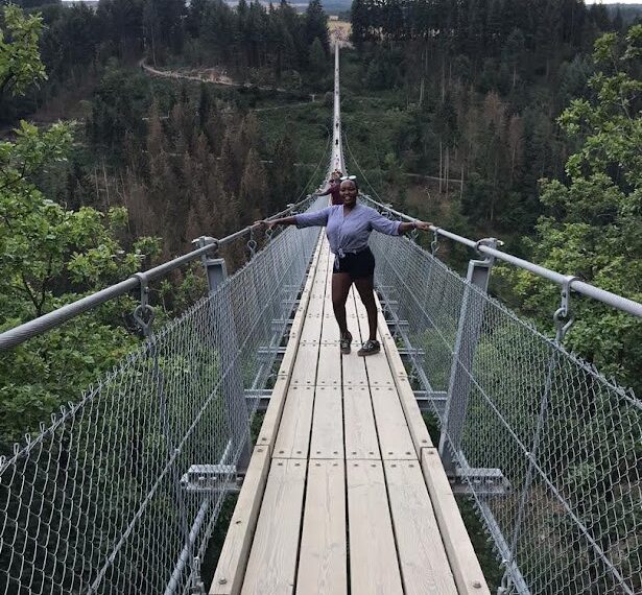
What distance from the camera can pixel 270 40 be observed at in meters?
72.0

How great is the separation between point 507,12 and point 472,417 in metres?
79.0

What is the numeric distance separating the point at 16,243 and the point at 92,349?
1.40 meters

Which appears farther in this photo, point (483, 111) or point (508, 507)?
point (483, 111)

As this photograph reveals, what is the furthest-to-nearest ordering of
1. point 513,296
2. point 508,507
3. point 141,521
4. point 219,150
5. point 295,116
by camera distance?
point 295,116
point 219,150
point 513,296
point 508,507
point 141,521

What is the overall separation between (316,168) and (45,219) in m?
39.9

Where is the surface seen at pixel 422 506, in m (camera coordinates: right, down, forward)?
(0.36, 0.74, 2.09)

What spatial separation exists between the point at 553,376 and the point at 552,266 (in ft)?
28.5

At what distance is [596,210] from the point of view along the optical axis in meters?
10.2

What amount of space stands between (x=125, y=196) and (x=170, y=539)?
43.4m

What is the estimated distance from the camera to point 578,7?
2800 inches

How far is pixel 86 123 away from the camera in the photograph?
2163 inches

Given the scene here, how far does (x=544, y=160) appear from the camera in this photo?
41500 millimetres

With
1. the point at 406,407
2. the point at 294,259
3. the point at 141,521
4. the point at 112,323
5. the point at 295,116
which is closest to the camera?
the point at 141,521

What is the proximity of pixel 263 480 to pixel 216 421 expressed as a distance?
1.03 ft

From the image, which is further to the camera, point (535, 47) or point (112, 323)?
point (535, 47)

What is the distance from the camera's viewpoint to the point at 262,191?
39719 mm

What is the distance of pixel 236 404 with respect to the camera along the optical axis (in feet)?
7.86

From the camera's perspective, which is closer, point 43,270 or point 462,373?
point 462,373

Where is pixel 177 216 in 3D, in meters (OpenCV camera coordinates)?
(-9.35, -5.29, 38.50)

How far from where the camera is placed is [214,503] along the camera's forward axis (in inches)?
82.1

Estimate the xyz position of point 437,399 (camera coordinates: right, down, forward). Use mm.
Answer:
(601, 524, 3027)

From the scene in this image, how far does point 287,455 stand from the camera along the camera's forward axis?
2.49 meters
